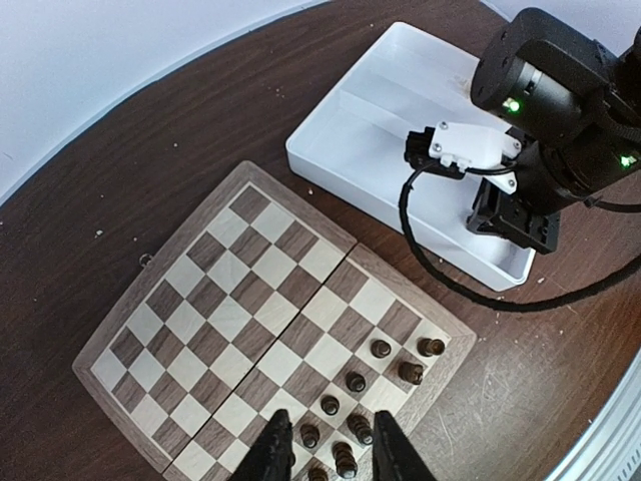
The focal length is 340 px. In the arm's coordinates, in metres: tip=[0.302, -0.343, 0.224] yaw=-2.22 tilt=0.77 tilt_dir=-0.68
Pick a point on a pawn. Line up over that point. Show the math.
Pawn: pixel (346, 463)
Spot straight below the gripper: (326, 387)
Gap right in the picture ≈ 0.014 m
Gap up in the picture ≈ -0.055 m
Picture right, in the arm's axes = (cos(yaw), sin(yaw)) = (cos(-2.22), sin(-2.22)) = (-0.605, -0.797)
Picture up, in the arm's axes = (-sin(yaw), cos(yaw)) = (0.797, -0.605)
Move = gap right × picture right + gap up × picture up = 0.014 × (-0.605, -0.797) + (-0.055) × (0.797, -0.605) = (-0.052, 0.022) m
New position = tip + move = (0.302, -0.343) + (-0.052, 0.022) = (0.250, -0.321) m
Distance to move = √((-0.052)² + 0.022²) = 0.056 m
Lined up before moving (within 0.02 m)? 0.056 ≥ 0.02, so no
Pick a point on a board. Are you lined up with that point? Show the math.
Board: pixel (245, 323)
Spot straight below the gripper: (326, 387)
Gap right in the picture ≈ -0.071 m
Gap up in the picture ≈ 0.054 m
Picture right, in the arm's axes = (cos(yaw), sin(yaw)) = (cos(-2.22), sin(-2.22)) = (-0.605, -0.797)
Picture up, in the arm's axes = (-sin(yaw), cos(yaw)) = (0.797, -0.605)
Move = gap right × picture right + gap up × picture up = -0.071 × (-0.605, -0.797) + 0.054 × (0.797, -0.605) = (0.086, 0.024) m
New position = tip + move = (0.302, -0.343) + (0.086, 0.024) = (0.388, -0.319) m
Distance to move = √(0.086² + 0.024²) = 0.089 m
Lined up (within 0.02 m)? 0.089 ≥ 0.02, so no
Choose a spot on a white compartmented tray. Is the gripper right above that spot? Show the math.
White compartmented tray: pixel (408, 84)
Spot straight below the gripper: (326, 387)
Gap right in the picture ≈ 0.100 m
Gap up in the picture ≈ 0.351 m
Picture right, in the arm's axes = (cos(yaw), sin(yaw)) = (cos(-2.22), sin(-2.22)) = (-0.605, -0.797)
Picture up, in the arm's axes = (-sin(yaw), cos(yaw)) = (0.797, -0.605)
Move = gap right × picture right + gap up × picture up = 0.100 × (-0.605, -0.797) + 0.351 × (0.797, -0.605) = (0.219, -0.292) m
New position = tip + move = (0.302, -0.343) + (0.219, -0.292) = (0.521, -0.635) m
Distance to move = √(0.219² + (-0.292)²) = 0.365 m
Lined up (within 0.02 m)? 0.365 ≥ 0.02, so no
